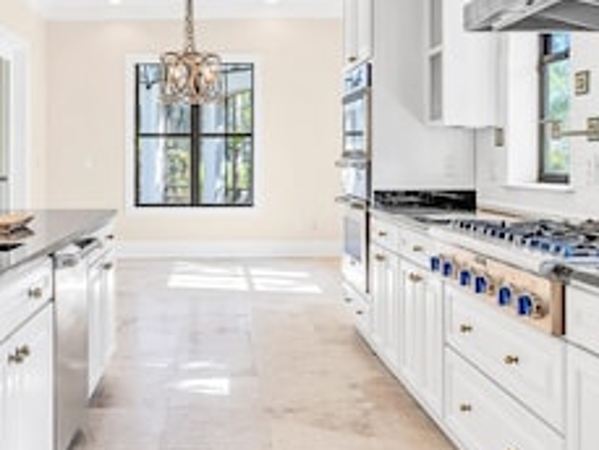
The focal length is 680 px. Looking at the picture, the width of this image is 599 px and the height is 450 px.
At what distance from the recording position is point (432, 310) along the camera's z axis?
9.98 ft

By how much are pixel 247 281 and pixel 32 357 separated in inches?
177

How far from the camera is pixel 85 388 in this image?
2892 mm

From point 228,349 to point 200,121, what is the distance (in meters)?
4.36

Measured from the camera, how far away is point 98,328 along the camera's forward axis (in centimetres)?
324

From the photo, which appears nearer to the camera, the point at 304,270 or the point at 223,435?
the point at 223,435

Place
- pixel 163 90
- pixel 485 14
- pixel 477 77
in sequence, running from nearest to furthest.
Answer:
pixel 485 14
pixel 477 77
pixel 163 90

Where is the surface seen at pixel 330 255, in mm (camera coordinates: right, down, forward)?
(309, 311, 8214)

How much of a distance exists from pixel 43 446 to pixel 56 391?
21cm

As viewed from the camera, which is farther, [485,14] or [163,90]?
[163,90]

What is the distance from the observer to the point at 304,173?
813cm

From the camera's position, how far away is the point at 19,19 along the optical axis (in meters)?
6.64

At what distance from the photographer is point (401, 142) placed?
4265 mm

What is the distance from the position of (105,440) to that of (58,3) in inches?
230

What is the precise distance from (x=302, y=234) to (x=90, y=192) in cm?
259

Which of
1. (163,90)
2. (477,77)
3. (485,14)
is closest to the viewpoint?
(485,14)

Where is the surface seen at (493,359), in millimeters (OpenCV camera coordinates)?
(627, 435, 2423)

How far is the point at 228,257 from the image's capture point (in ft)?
26.2

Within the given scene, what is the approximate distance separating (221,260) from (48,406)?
5.56 meters

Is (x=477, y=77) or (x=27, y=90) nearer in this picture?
(x=477, y=77)

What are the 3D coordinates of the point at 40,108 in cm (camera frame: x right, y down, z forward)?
(-304, -137, 754)

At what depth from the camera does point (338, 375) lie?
3.90 m

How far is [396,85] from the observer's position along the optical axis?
4.22 m
